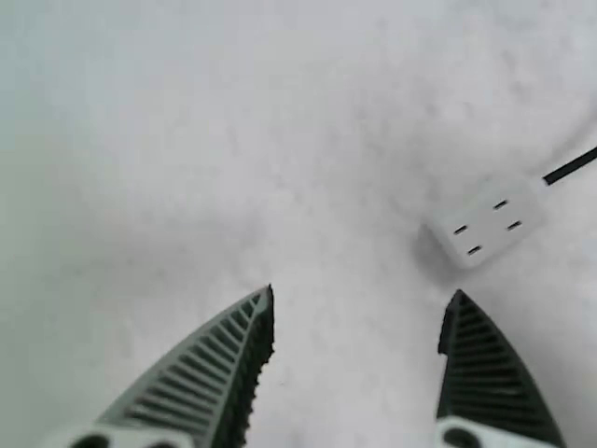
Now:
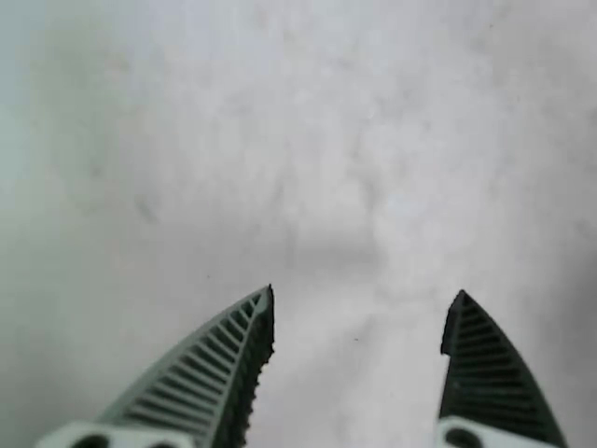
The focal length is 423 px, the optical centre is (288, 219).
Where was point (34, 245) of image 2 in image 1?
[73, 392]
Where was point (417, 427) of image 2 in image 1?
[338, 417]
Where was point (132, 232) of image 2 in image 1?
[126, 364]
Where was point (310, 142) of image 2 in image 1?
[205, 274]
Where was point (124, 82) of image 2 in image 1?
[86, 279]
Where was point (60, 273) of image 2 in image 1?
[94, 403]
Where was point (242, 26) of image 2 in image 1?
[140, 224]
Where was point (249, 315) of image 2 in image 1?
on the gripper
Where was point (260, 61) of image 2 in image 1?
[158, 240]
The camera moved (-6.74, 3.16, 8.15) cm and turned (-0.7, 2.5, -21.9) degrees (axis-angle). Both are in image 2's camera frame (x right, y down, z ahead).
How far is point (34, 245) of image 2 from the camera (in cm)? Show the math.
Match in image 1: (73, 392)
Lens distortion: small
Corrected for the turn = (73, 392) rotated by (0.7, -2.5, 21.9) degrees = (1, 293)
Parallax in y = 293 − 245 = 48 px
Pixels from centre = 293 − 219 = 74 px
Depth = (focal length × move down − pixels from centre × move ahead) ÷ parallax = (423 × 3.16 − 74 × 8.15) ÷ 48 = (1336.68 − 603.1) ÷ 48 = 733.58 ÷ 48 = 15.3 cm
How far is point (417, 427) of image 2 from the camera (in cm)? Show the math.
Match in image 1: (338, 417)
Lens distortion: small
Corrected for the turn = (338, 417) rotated by (0.7, -2.5, 21.9) degrees = (244, 412)
Parallax in x = 244 − 417 = -173 px
Pixels from centre = 244 − 288 = -44 px
Depth = (focal length × move right − pixels from centre × move ahead) ÷ parallax = (423 × (-6.74) − (-44) × 8.15) ÷ (-173) = (-2851.02 − (-358.6)) ÷ (-173) = -2492.42 ÷ (-173) = 14.4 cm
